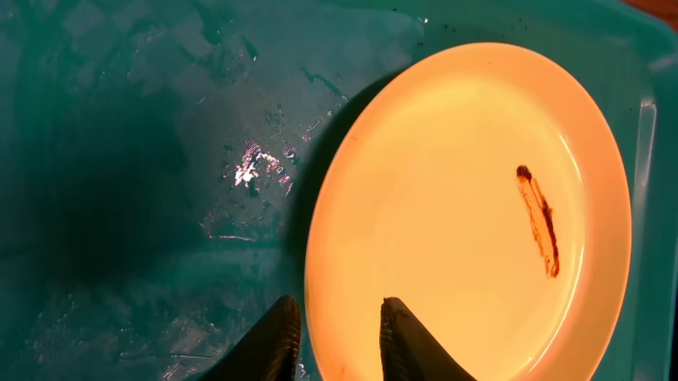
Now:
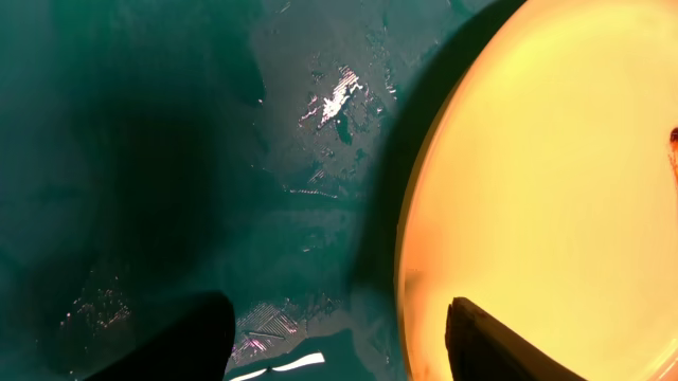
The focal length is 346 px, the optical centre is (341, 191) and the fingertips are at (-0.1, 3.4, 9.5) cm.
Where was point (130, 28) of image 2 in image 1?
[79, 121]
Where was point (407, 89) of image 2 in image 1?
[303, 155]
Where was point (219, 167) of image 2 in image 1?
[151, 221]
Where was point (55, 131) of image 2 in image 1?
[14, 202]
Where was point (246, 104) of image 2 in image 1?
[172, 171]
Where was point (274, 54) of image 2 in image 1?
[194, 134]
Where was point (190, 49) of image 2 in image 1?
[126, 134]
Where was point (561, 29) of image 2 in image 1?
[416, 105]
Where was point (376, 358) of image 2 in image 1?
[292, 367]
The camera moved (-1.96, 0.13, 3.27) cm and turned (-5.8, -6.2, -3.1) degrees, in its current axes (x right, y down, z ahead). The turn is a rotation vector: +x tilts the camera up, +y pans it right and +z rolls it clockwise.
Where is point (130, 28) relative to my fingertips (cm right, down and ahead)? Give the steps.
In image 1: (79, 121)
Lens distortion: small
Corrected for the turn = (79, 121) rotated by (5.8, 6.2, 3.1) degrees = (132, 77)
Shift in y = 77 - 28 = 49 px
Pixels from centre = 77 - 191 = -114 px
Depth = (focal length * move down - pixels from centre * move ahead) / shift = (346 * 0.13 - (-114) * 3.27) / 49 = (44.98 - (-372.78)) / 49 = 417.76 / 49 = 8.5 cm
Right of the camera = (x - centre x) * depth / focal length = (130 - 341) * 8.5 / 346 = -5.2 cm
Down from the camera = (y - centre y) * depth / focal length = (28 - 191) * 8.5 / 346 = -4.0 cm
From the fingertips = (right, down, depth) - fingertips = (-5.2, -4.0, 8.5) - (-0.1, 3.4, 9.5) = (-5.1, -7.4, -1.0) cm
Is that point where the fingertips would close? no
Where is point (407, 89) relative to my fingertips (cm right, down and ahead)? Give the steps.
In image 1: (303, 155)
Lens distortion: small
Corrected for the turn = (303, 155) rotated by (5.8, 6.2, 3.1) degrees = (343, 118)
Shift in x = 343 - 407 = -64 px
Pixels from centre = 343 - 341 = 2 px
Depth = (focal length * move right - pixels from centre * move ahead) / shift = (346 * (-1.96) - 2 * 3.27) / (-64) = (-678.16 - 6.54) / (-64) = -684.7 / (-64) = 10.7 cm
Right of the camera = (x - centre x) * depth / focal length = (407 - 341) * 10.7 / 346 = 2.0 cm
Down from the camera = (y - centre y) * depth / focal length = (89 - 191) * 10.7 / 346 = -3.2 cm
From the fingertips = (right, down, depth) - fingertips = (2.0, -3.2, 10.7) - (-0.1, 3.4, 9.5) = (2.1, -6.6, 1.2) cm
Is that point where the fingertips would close? no
